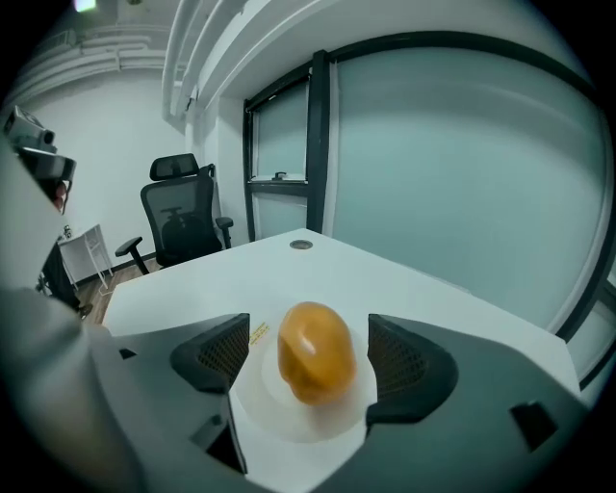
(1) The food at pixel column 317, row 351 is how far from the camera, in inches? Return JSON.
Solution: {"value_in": 4.0}
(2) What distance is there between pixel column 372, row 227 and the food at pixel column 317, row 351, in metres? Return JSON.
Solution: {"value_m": 0.790}
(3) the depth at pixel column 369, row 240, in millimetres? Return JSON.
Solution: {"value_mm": 818}
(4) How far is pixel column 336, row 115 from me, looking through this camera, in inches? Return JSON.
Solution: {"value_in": 26.9}
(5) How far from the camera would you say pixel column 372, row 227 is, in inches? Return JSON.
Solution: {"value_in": 30.8}
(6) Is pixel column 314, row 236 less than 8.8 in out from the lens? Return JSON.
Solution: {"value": false}
